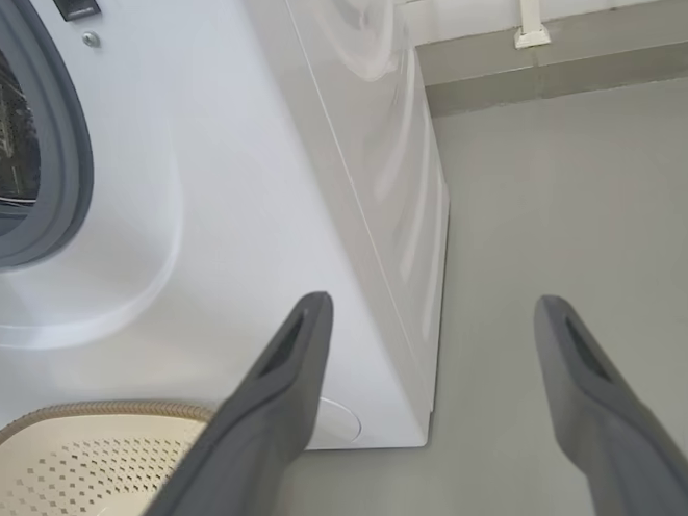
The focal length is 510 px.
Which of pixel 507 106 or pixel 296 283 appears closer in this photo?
pixel 296 283

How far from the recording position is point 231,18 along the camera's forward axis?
0.795 ft

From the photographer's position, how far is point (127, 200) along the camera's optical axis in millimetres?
362

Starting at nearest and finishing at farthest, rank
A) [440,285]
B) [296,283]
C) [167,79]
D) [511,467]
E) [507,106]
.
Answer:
[167,79] < [296,283] < [511,467] < [440,285] < [507,106]

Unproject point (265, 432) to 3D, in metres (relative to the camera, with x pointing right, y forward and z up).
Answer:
(-0.010, 0.073, -0.024)

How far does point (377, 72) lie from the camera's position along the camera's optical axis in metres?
0.43

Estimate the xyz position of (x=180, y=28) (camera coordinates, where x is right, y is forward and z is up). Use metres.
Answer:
(-0.079, 0.250, 0.111)

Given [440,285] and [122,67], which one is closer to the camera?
[122,67]

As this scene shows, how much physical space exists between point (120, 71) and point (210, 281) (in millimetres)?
149

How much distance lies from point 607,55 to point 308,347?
968 millimetres

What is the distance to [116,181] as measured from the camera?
1.157ft

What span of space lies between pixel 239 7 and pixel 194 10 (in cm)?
2.2

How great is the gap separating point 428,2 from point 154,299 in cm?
84.6

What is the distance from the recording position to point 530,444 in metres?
0.47

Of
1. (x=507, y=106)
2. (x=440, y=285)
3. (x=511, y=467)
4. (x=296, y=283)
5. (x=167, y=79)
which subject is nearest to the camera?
(x=167, y=79)

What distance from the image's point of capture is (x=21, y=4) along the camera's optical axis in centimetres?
27.9

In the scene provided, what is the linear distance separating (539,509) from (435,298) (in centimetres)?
24.3

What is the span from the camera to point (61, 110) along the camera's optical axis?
1.046 ft

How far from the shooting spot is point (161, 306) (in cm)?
40.6

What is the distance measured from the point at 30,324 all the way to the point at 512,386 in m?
0.45

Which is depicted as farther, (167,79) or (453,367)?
(453,367)

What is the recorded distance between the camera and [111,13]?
27.0 cm

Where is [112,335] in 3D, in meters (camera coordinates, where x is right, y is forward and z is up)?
(-0.186, 0.445, -0.062)
